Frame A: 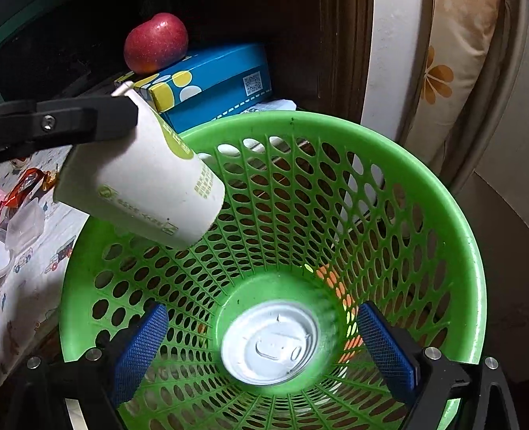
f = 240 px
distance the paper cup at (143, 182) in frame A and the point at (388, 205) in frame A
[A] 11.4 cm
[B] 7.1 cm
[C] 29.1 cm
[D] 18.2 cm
D
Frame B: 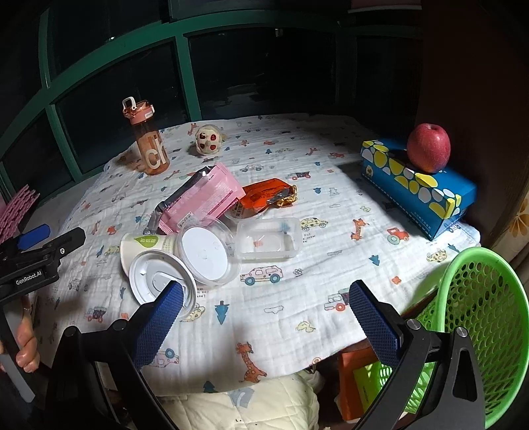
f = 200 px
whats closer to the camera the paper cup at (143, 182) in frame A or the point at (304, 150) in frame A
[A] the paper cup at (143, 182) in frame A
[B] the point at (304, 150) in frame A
A
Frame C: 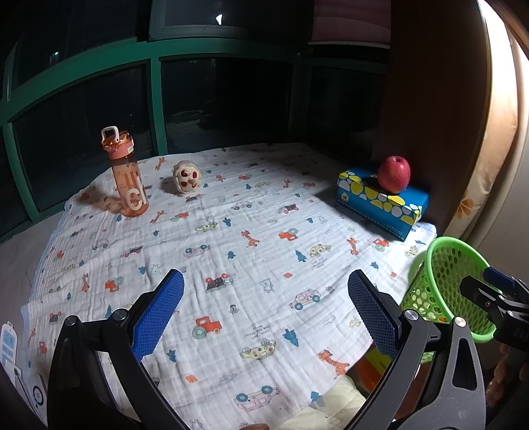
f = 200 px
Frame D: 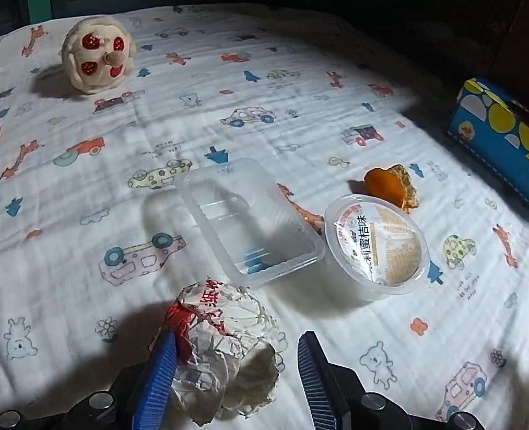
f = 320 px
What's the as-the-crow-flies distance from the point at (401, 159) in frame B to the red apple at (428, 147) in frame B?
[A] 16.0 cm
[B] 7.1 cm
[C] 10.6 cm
B
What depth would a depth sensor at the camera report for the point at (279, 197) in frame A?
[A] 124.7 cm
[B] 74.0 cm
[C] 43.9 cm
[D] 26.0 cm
D
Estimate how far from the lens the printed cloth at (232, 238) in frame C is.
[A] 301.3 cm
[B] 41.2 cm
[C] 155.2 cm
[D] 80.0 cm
B
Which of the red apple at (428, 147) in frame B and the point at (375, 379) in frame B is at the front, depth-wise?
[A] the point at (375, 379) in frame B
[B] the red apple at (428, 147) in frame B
B
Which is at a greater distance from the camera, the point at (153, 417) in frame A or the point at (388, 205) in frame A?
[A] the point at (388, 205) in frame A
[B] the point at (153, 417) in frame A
A
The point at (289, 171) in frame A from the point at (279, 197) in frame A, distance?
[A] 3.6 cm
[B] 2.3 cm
A
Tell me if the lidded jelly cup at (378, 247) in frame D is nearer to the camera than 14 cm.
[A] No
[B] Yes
A
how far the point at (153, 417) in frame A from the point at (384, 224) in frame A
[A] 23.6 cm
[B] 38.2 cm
A
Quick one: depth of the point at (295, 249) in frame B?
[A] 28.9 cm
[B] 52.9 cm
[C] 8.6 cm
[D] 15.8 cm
A
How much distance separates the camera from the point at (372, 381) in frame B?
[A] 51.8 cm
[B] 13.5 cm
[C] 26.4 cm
C
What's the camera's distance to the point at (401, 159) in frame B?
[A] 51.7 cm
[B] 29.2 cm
B
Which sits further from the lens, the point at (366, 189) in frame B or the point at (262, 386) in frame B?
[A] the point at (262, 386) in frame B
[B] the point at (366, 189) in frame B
B
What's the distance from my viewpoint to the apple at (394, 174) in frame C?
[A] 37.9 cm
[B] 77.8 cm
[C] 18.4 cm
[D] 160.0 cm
A
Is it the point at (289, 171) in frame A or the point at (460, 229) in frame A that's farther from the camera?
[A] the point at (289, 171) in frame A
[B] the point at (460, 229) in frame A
A
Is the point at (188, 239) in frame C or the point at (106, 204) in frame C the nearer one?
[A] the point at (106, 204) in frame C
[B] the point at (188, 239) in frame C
B
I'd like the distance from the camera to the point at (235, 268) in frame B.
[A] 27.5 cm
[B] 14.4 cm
A
